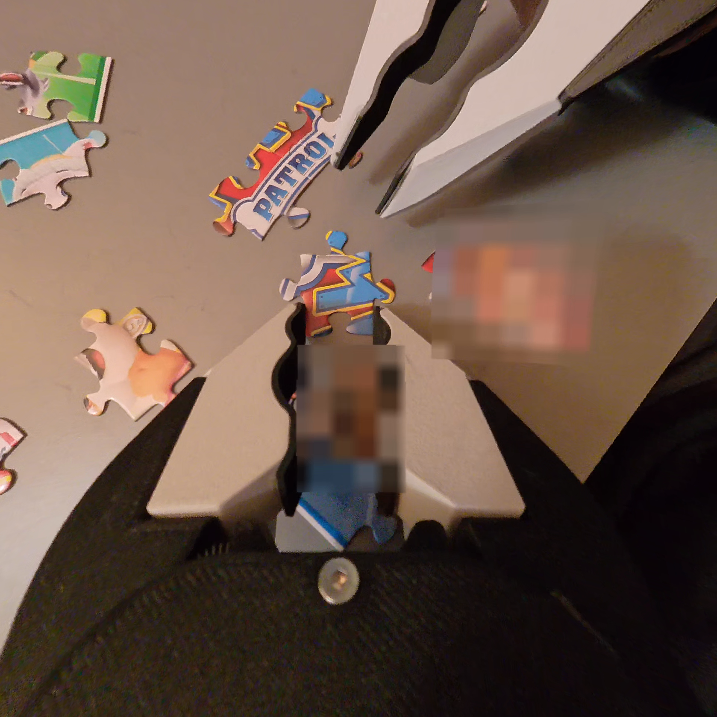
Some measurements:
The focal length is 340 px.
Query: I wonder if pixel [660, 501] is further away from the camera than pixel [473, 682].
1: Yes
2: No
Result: 1
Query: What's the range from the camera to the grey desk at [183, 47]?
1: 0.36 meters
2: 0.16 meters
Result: 2
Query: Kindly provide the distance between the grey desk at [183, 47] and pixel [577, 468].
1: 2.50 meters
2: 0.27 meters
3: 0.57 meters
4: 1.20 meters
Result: 2
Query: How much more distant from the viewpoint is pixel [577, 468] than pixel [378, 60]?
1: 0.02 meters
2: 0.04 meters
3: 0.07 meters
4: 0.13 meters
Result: 2
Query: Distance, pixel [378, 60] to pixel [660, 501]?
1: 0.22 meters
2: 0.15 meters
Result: 1
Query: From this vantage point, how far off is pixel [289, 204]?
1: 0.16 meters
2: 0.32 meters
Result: 1
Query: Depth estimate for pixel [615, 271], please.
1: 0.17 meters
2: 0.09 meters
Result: 1
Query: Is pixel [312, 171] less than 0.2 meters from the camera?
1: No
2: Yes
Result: 2
